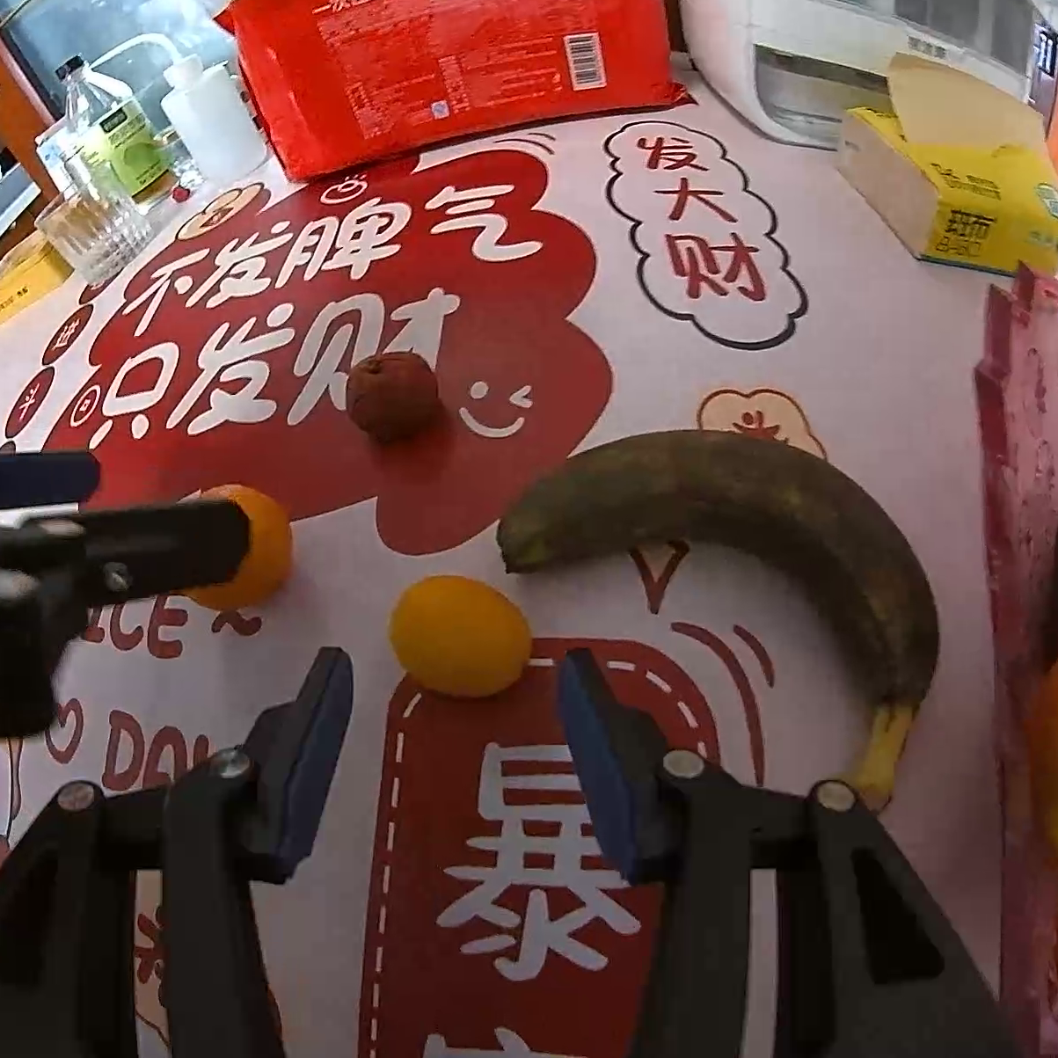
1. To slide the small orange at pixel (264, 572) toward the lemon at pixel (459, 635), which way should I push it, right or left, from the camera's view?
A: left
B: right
B
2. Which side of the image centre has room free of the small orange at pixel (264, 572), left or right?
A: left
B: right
B
